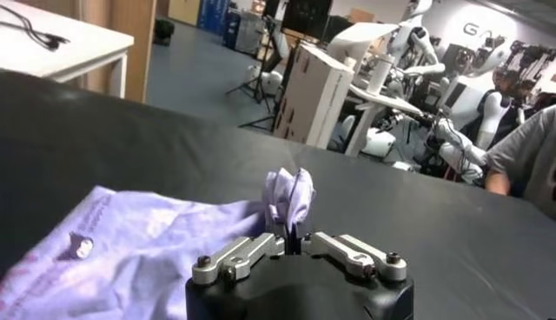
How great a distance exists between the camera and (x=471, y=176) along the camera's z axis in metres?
1.930

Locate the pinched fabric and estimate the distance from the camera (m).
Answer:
(288,193), 0.252 m

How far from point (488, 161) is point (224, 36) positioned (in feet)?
19.698

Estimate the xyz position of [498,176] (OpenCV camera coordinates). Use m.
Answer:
(0.851, 0.058, 1.095)

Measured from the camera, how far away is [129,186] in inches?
13.47

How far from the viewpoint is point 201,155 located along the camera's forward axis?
17.70 inches

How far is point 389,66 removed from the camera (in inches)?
51.91

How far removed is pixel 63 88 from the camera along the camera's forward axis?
0.502 m

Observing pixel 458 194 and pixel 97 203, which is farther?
pixel 458 194

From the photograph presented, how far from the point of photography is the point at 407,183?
60.5 cm

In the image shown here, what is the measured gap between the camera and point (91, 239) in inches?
9.67

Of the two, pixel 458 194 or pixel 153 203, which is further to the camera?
pixel 458 194

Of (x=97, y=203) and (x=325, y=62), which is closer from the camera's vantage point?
(x=97, y=203)

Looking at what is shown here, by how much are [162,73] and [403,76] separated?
259.5 centimetres

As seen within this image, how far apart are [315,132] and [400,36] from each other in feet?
5.940

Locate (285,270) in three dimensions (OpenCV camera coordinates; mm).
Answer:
(4, 61, 158)

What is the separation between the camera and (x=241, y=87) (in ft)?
11.440

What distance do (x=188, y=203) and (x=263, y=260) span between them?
176 mm
